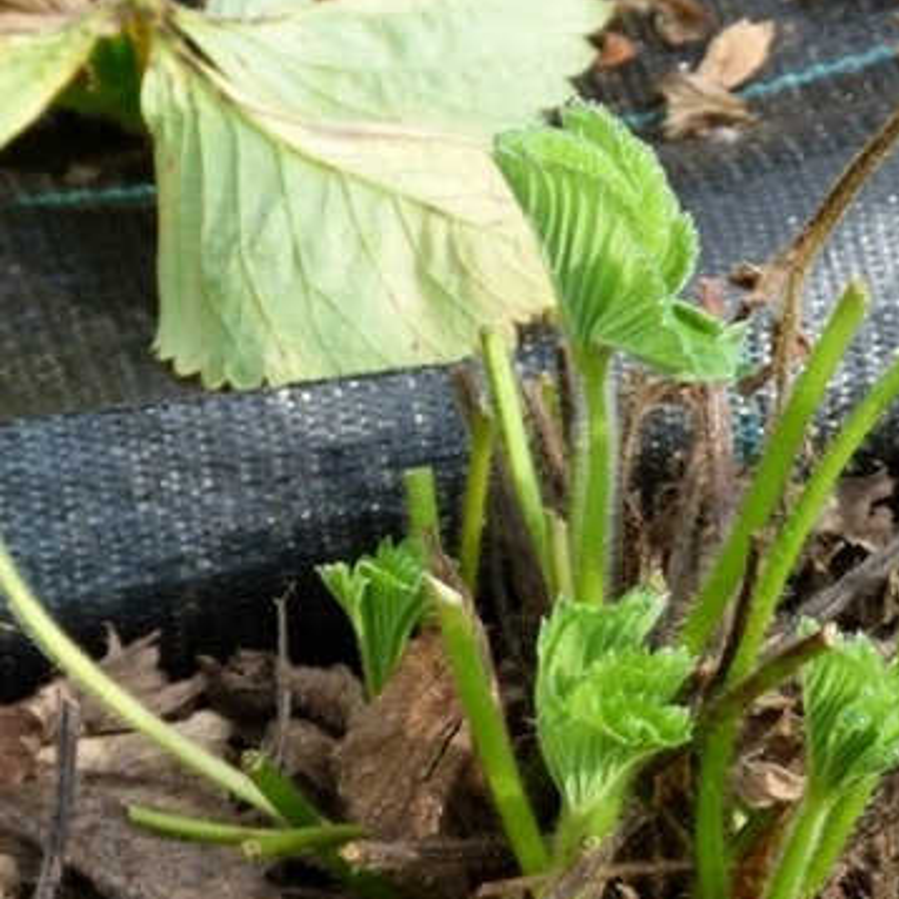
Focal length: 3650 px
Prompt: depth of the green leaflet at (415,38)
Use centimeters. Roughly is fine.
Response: roughly 53 cm

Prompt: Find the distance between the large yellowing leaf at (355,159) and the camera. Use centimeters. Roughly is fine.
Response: roughly 50 cm

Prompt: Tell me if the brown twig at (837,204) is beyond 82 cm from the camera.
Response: nope

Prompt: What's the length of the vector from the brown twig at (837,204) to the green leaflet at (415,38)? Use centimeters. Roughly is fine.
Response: roughly 16 cm

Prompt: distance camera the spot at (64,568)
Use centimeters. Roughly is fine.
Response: roughly 46 cm

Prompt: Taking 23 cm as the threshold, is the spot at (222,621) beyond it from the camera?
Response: yep

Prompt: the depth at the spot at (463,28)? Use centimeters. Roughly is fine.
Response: roughly 53 cm

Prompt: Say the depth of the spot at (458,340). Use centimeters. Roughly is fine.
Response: roughly 48 cm

